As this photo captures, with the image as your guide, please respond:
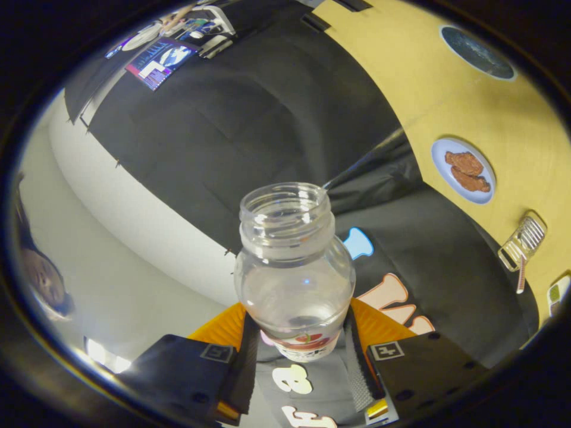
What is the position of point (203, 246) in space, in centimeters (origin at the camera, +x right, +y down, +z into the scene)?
(-82.9, 35.9, 180.5)

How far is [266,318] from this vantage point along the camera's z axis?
0.087 m

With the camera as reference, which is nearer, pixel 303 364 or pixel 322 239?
pixel 322 239

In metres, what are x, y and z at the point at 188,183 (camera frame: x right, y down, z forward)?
(-0.704, -0.255, 1.269)

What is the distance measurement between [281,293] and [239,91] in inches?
43.13

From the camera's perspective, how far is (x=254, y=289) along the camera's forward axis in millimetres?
88

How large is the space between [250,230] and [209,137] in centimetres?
116.0

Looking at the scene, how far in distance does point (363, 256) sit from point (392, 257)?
0.125 meters

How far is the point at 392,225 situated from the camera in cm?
67.6

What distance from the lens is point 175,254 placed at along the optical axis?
6.541 feet

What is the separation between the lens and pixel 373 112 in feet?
2.676

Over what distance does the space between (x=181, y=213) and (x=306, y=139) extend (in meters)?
1.216

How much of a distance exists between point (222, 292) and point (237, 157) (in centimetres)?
219.2

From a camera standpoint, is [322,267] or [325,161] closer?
[322,267]

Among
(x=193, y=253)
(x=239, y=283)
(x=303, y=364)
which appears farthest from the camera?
(x=193, y=253)

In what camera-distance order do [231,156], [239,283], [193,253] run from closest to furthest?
[239,283], [231,156], [193,253]

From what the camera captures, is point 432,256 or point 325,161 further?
point 325,161

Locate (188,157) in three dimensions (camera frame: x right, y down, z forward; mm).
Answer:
(-630, -420, 1101)

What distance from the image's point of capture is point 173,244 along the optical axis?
1.878 meters

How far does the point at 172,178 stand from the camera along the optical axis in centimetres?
121.8

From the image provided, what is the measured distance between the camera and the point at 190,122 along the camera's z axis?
3.000ft

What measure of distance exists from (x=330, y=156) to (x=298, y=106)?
369 mm

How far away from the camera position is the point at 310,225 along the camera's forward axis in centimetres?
7.8
